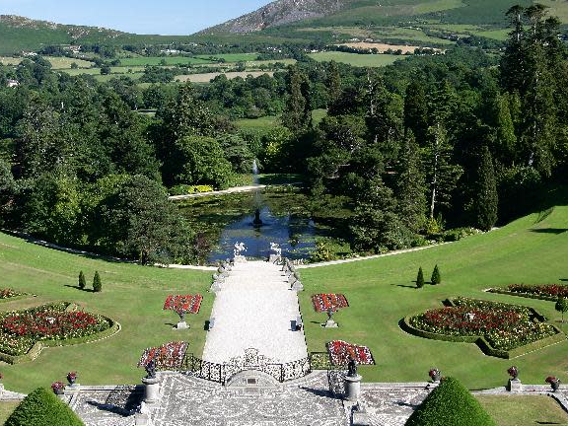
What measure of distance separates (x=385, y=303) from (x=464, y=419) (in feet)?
81.2

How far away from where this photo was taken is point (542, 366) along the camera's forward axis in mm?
45446

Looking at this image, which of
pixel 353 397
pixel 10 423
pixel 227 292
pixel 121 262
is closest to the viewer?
pixel 10 423

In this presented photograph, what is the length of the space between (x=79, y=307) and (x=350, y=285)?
21.6 metres

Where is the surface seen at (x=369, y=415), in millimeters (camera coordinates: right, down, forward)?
(4152, 9910, 38538)

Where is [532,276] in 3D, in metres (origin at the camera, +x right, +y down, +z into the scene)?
(19.73, 5.05, 63.23)

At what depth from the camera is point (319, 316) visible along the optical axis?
179 feet

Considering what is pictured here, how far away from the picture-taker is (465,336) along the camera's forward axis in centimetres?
4939

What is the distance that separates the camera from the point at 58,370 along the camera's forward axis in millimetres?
44823

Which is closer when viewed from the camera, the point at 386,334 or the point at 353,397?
the point at 353,397

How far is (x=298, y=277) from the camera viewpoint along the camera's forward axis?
64.3 m

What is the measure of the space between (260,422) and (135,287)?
2749 centimetres

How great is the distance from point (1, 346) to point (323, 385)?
19.9 m

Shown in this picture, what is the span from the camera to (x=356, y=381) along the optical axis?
40.4 meters

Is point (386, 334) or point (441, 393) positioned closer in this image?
point (441, 393)

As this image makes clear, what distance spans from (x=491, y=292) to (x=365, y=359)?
1710 cm

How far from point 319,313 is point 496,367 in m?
13.9

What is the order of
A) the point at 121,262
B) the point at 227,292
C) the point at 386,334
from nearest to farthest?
1. the point at 386,334
2. the point at 227,292
3. the point at 121,262

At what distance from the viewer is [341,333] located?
51104 mm

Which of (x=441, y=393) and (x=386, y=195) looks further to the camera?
(x=386, y=195)

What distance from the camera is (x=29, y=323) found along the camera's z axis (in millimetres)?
50806

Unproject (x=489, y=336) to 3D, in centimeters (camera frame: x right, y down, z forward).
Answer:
(1268, 765, 4910)

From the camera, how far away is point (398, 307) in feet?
186
